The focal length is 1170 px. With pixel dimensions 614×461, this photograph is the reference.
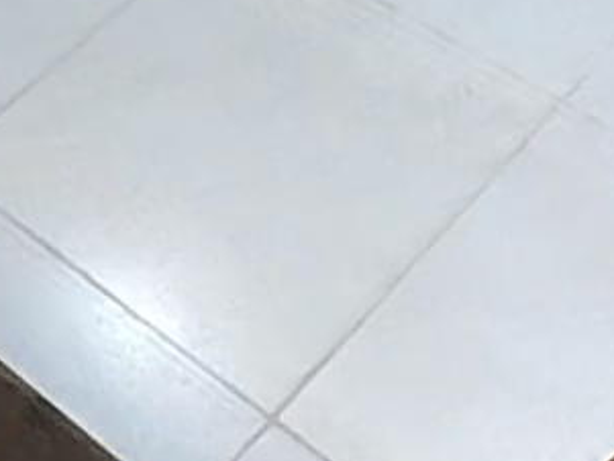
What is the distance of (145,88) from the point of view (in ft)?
5.325

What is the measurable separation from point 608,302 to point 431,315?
233mm

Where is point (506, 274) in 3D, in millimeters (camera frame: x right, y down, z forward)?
(258, 57, 1519)

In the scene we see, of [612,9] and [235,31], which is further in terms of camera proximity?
[612,9]

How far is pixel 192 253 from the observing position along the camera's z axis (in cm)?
160.6

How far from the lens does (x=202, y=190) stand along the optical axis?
1634 millimetres

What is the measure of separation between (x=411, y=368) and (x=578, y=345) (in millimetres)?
220

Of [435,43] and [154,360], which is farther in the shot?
[435,43]

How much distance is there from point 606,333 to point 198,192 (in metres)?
0.579

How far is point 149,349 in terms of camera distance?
1.460 meters

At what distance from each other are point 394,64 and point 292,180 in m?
0.253

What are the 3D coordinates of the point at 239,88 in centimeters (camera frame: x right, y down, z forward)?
(-9.6, -20.0, 166.4)

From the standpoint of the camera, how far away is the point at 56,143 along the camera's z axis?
5.244ft

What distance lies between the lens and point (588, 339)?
1487 mm

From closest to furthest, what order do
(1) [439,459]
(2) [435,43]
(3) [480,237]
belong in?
(1) [439,459] < (3) [480,237] < (2) [435,43]

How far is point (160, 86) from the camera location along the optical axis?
1.626 metres

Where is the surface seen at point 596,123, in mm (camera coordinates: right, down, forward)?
(399, -147, 1632)

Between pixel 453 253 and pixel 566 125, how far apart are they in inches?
10.18

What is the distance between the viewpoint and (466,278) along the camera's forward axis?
1.505 metres

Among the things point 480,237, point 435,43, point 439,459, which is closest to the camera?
point 439,459

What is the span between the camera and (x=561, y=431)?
142.5 cm

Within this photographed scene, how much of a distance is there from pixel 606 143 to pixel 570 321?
274 millimetres
